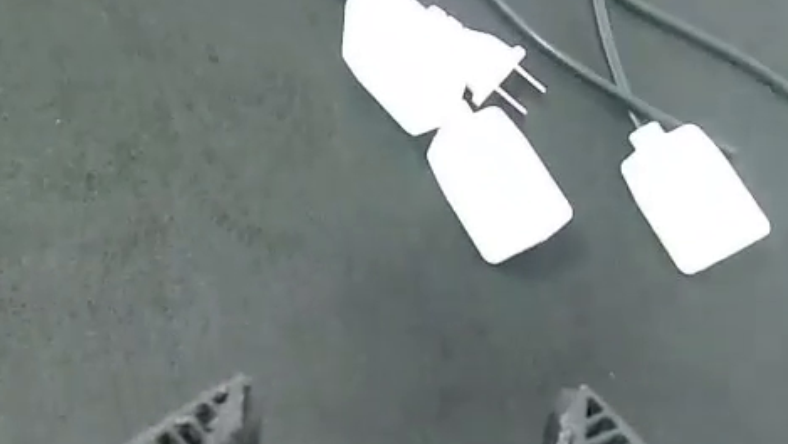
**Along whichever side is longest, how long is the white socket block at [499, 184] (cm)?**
~5.4 centimeters

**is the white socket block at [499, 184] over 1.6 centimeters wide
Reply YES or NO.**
YES

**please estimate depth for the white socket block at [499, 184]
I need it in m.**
~0.269 meters

